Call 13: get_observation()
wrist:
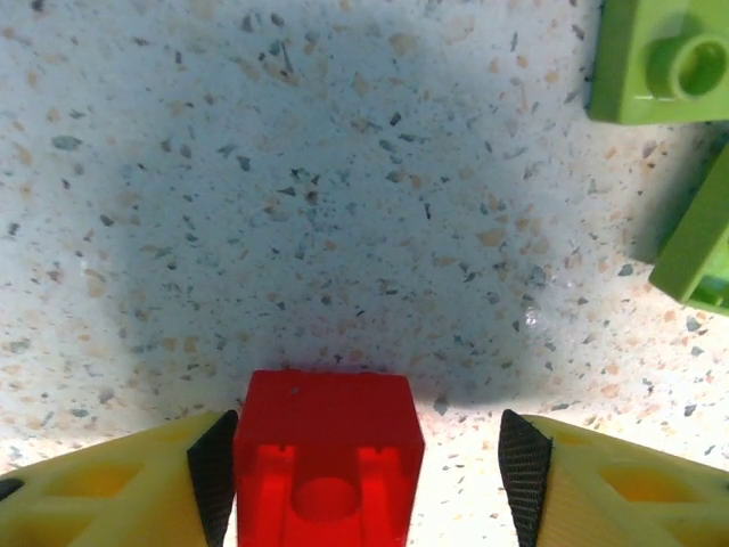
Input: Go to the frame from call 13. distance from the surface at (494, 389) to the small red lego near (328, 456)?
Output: about 4.4 cm
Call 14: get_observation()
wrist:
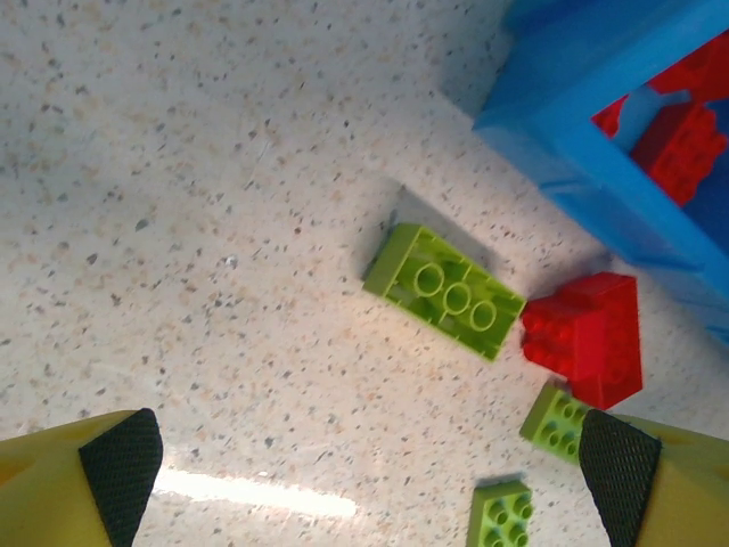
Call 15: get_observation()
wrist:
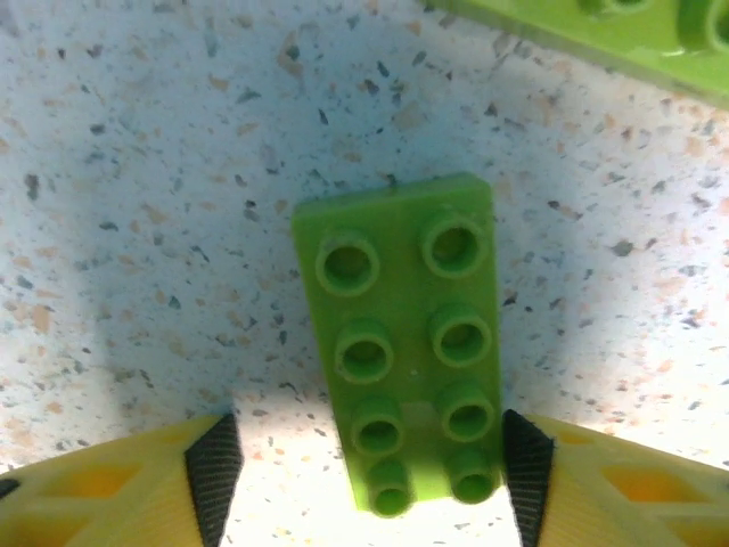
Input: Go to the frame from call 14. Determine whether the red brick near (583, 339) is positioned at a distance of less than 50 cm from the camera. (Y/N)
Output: Y
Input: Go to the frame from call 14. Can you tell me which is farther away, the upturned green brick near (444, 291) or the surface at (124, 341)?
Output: the upturned green brick near (444, 291)
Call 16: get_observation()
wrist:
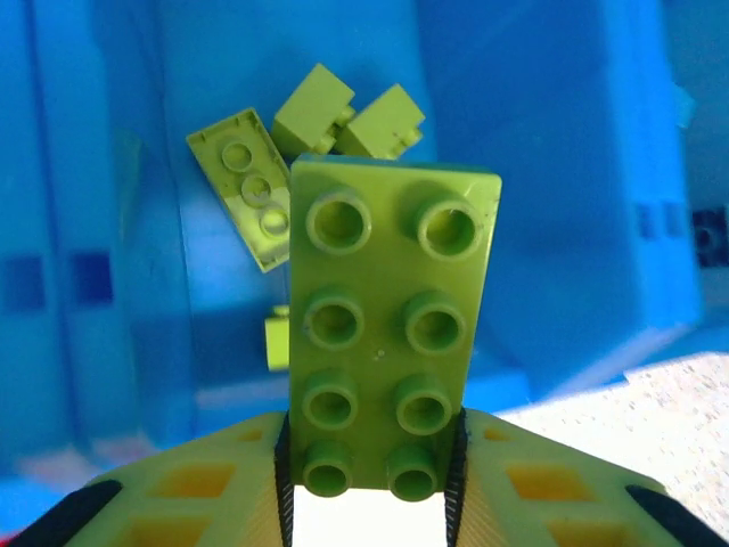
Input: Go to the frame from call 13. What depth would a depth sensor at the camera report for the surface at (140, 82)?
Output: about 7.1 cm
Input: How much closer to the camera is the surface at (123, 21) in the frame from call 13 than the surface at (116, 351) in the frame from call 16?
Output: 2.1 cm
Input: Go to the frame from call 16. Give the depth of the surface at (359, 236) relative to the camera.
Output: about 6.7 cm
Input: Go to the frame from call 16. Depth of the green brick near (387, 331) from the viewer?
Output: about 7.6 cm
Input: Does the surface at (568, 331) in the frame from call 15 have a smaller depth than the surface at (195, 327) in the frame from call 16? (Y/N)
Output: Y
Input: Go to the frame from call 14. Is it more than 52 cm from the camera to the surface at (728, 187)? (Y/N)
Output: N
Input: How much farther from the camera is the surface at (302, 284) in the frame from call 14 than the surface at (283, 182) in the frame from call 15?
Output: 10.0 cm
